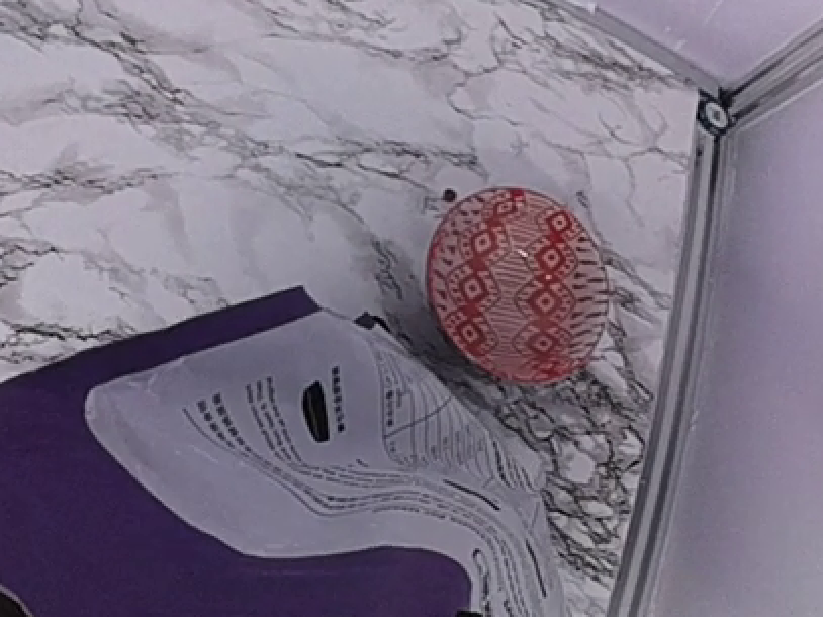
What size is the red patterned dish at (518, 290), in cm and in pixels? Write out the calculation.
Real span ~ 11.6 cm
Edges: (517, 189), (517, 381)
Span in the image = 381 - 189 = 192 px
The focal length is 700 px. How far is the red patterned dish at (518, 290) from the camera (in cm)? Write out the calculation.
Distance = focal length * real span / span in the image = 700 * 11.6 / 192 = 42.3 cm
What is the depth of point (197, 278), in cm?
39.6
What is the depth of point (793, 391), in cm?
44.1
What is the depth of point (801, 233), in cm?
49.0
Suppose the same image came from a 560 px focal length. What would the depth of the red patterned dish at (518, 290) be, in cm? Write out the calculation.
Distance = focal length * real span / span in the image = 560 * 11.6 / 192 = 33.8 cm
